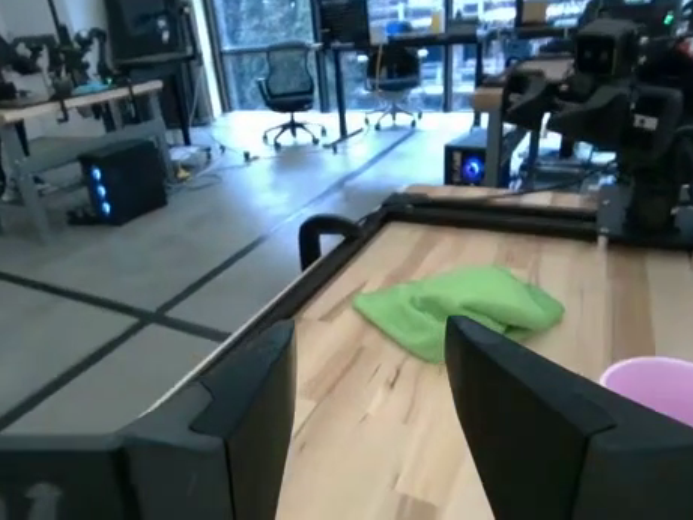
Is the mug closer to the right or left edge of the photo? right
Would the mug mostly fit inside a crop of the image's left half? no
